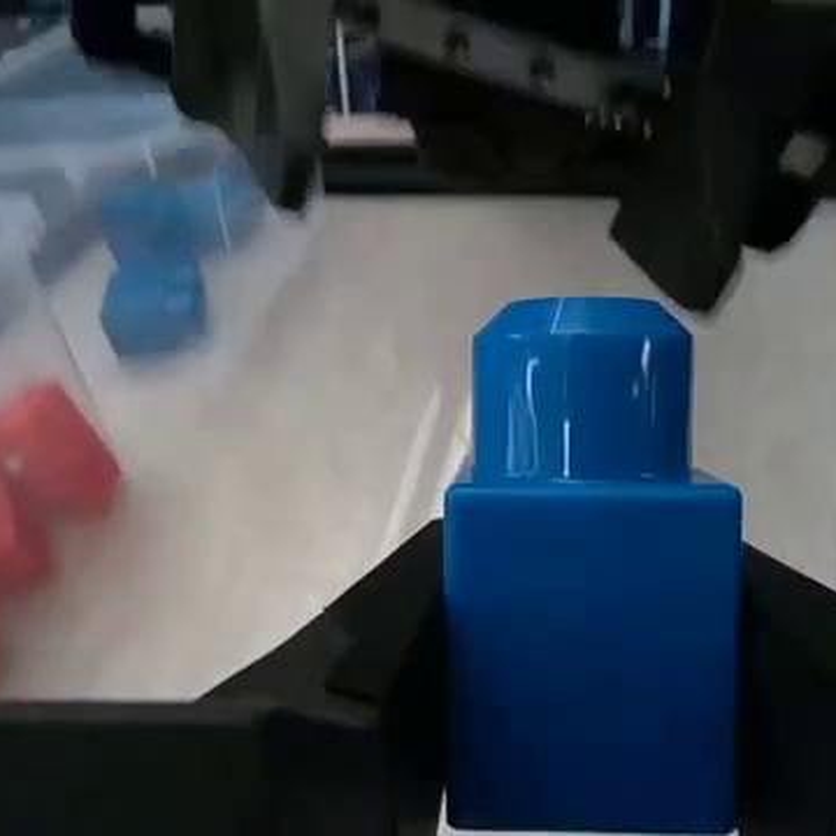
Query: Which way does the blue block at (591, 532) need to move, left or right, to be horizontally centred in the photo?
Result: left
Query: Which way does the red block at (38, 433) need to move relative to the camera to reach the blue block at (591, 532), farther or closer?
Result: closer
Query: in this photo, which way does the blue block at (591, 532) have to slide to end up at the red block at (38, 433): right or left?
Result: left
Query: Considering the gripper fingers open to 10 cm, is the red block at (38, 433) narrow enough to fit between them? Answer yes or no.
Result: yes
